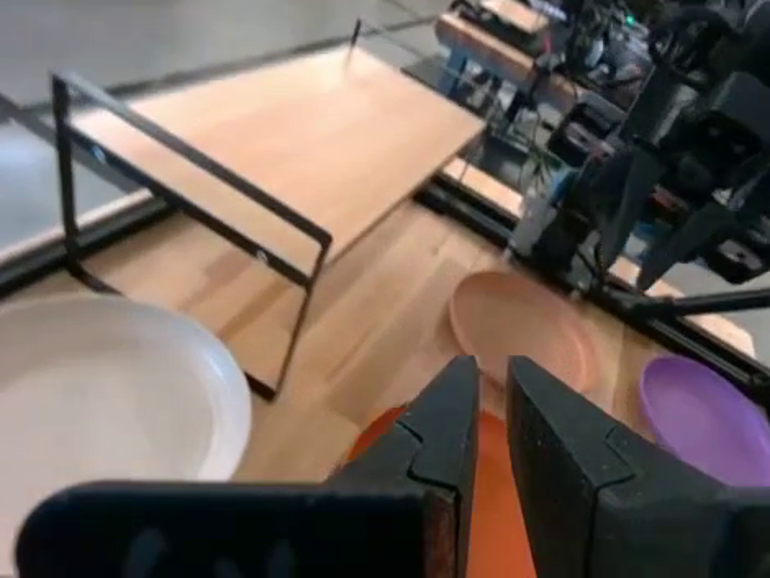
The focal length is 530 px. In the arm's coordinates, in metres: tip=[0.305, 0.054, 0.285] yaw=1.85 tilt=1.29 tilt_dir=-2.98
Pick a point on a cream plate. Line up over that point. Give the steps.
Cream plate: at (69, 397)
Where the gripper would land: below the picture
Error right in the picture ≈ -0.175 m
Error up in the picture ≈ 0.167 m
Picture right, in the arm's axes = (cos(yaw), sin(yaw)) = (cos(1.85), sin(1.85)) = (-0.276, 0.961)
Picture up, in the arm's axes = (-sin(yaw), cos(yaw)) = (-0.961, -0.276)
Move = error right * picture right + error up * picture up = -0.175 * (-0.276, 0.961) + 0.167 * (-0.961, -0.276) = (-0.112, -0.214) m
Goal = tip + move = (0.305, 0.054) + (-0.112, -0.214) = (0.193, -0.160) m
Distance to move = sqrt((-0.112)^2 + (-0.214)^2) = 0.242 m
Lined up before the move (within 0.02 m)? 0.242 >= 0.02, so no
